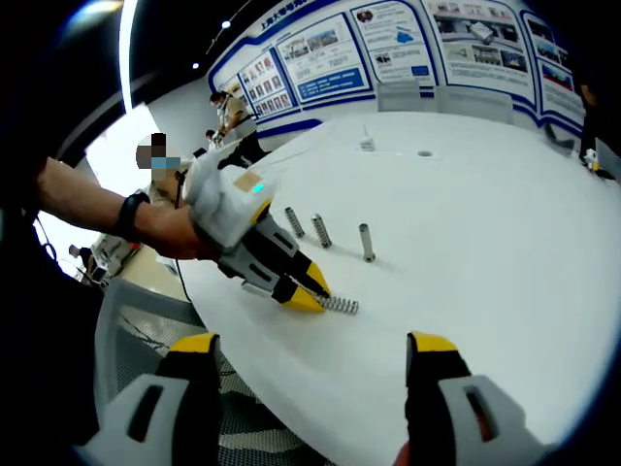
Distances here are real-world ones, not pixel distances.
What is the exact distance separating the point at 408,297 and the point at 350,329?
3.00 inches

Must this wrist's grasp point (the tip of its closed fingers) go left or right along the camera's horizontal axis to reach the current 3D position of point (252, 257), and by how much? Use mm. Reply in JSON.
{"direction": "left", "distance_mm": 67}

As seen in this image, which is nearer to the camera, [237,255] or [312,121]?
[237,255]

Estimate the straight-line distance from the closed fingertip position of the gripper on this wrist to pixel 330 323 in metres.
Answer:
0.104

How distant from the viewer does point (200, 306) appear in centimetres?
31.0

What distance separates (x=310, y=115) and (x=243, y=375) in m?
3.057

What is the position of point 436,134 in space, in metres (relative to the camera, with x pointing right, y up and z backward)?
(0.403, 0.351, -0.521)

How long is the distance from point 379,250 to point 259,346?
0.205 meters

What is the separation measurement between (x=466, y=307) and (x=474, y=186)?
260mm

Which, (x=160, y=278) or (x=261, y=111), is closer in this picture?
(x=160, y=278)

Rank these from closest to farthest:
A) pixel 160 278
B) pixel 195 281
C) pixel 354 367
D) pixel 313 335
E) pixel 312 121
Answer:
pixel 354 367, pixel 313 335, pixel 195 281, pixel 160 278, pixel 312 121

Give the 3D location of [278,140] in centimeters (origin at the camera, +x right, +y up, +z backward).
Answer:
(-64.7, 183.1, -337.7)

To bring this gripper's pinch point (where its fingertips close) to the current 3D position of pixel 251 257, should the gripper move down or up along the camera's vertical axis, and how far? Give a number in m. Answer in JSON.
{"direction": "up", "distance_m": 0.044}

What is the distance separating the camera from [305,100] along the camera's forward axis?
7.811ft

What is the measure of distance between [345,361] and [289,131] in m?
3.488

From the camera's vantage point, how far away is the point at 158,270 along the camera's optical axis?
83.83 inches

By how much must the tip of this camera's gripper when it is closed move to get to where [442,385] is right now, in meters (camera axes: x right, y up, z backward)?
(0.041, 0.011, 0.079)

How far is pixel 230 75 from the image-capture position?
2.694m

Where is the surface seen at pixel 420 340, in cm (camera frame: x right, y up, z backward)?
(5.6, -5.2, -8.8)

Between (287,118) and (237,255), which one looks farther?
(287,118)

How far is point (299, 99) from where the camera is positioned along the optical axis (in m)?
2.421

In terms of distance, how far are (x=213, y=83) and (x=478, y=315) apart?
5214 millimetres

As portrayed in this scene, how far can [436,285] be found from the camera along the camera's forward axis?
8.17 inches

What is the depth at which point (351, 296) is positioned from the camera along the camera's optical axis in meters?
0.240

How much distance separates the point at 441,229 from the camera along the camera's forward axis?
0.261 meters

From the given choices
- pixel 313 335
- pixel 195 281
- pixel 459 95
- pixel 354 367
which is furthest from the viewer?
pixel 459 95

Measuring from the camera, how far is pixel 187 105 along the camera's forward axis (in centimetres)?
311.5
